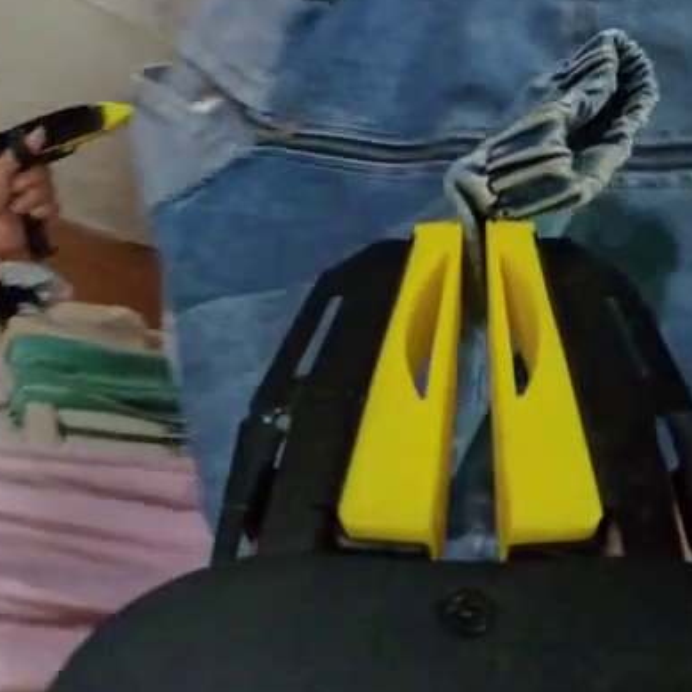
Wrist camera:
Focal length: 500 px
Question: Nearer to camera: point (x=452, y=82), or point (x=397, y=442)?
Answer: Point (x=397, y=442)

Question: How far are point (x=397, y=442) and point (x=539, y=680) from each other?
Answer: 3.9 cm

Question: depth of point (x=251, y=203) relative to point (x=354, y=440), how much more
Answer: 39.0 cm

Question: Range to point (x=539, y=680)?
Answer: 4.5 cm

Question: Please determine how far apart point (x=625, y=500) and point (x=452, y=82) are.
Answer: 35.3 cm

Question: How far is point (x=625, y=500) from where the picture was taken?
Answer: 6.1 cm

Question: please estimate depth for point (x=95, y=178)
Answer: 200.8 cm

